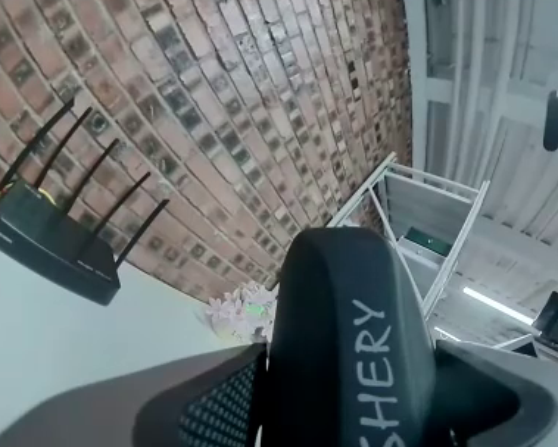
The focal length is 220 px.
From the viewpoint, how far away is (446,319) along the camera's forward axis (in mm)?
3581

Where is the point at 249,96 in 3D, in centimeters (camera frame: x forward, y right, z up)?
(63.3, -10.2, 37.2)

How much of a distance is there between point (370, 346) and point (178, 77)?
2.173 feet

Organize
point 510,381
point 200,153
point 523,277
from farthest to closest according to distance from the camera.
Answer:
point 523,277 > point 200,153 > point 510,381

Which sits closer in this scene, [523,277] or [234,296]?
[234,296]

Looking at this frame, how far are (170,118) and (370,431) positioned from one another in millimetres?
663

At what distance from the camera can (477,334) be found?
289.6 cm

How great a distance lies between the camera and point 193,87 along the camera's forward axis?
1.772 ft

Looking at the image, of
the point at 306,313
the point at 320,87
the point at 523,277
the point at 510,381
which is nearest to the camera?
the point at 510,381

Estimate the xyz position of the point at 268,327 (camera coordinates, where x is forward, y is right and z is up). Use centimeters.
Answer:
(62.3, -4.1, -29.8)

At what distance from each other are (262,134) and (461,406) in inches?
29.98

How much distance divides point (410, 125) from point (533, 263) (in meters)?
1.849

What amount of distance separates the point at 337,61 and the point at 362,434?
0.997m

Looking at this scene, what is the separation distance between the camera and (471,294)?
1.943 metres

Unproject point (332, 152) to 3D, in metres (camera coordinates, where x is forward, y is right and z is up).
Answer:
(0.921, 0.216, 0.311)

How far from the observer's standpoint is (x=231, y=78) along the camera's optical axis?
58.3 cm

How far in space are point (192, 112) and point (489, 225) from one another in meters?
2.608

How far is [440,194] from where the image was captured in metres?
0.917

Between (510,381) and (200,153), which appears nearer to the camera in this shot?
(510,381)

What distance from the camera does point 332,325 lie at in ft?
0.263

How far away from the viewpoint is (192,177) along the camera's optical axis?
63.7 cm

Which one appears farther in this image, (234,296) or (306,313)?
(234,296)

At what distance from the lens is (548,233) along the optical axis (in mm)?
1100
